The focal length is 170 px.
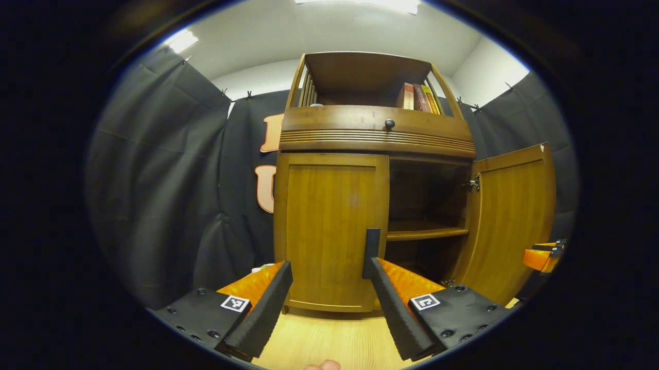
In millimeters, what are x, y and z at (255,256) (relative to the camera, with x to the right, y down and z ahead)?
(-513, 547, 980)

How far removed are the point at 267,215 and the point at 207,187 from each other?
43.4 centimetres

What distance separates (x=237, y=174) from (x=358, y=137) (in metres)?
0.89

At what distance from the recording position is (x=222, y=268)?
2.477 ft

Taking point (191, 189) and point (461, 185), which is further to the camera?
point (191, 189)

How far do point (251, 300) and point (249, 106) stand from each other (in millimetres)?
1413

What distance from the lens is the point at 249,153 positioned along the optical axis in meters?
1.00

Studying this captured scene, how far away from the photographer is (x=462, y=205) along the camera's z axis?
15.68 inches

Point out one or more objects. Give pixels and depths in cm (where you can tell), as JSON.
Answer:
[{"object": "cabinet", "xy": [329, 231], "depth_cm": 39.4}, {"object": "pale wooden table", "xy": [329, 339]}]

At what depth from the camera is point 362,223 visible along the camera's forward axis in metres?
0.39

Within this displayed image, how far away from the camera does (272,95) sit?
1.07 metres

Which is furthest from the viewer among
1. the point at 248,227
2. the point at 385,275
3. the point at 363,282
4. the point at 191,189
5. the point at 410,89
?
the point at 248,227

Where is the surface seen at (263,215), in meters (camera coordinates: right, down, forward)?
(-0.403, 0.196, 0.959)

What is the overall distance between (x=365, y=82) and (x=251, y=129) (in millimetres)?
830

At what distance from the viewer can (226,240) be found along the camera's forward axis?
85.4cm

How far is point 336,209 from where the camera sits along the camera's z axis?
0.40 meters

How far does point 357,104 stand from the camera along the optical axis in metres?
0.81

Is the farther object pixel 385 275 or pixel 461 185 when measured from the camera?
pixel 461 185
